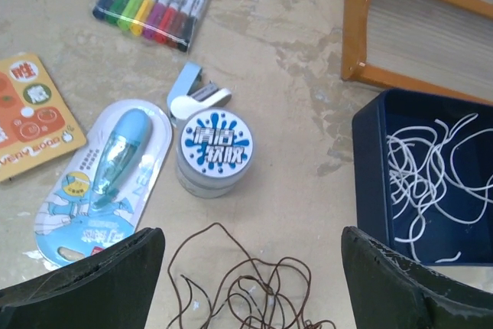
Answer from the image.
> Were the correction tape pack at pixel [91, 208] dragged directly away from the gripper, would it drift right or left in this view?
Left.
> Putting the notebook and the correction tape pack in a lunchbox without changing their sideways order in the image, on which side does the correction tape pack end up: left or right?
Right.
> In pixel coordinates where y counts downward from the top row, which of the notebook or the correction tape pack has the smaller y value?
The notebook.
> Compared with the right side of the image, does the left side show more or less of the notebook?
More.
